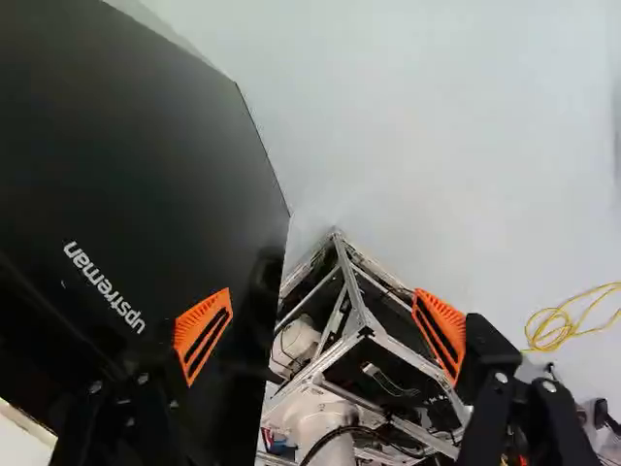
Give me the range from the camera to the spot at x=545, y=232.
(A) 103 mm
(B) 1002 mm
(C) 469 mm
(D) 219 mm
(B) 1002 mm
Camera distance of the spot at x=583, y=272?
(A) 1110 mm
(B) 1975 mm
(A) 1110 mm
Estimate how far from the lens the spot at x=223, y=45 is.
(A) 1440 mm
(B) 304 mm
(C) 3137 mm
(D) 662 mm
(D) 662 mm
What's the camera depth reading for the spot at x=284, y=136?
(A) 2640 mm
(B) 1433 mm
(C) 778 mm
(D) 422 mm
(C) 778 mm
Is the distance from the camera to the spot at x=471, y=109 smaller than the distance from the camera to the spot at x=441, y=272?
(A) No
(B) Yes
(B) Yes
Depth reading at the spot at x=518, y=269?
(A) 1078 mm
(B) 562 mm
(A) 1078 mm
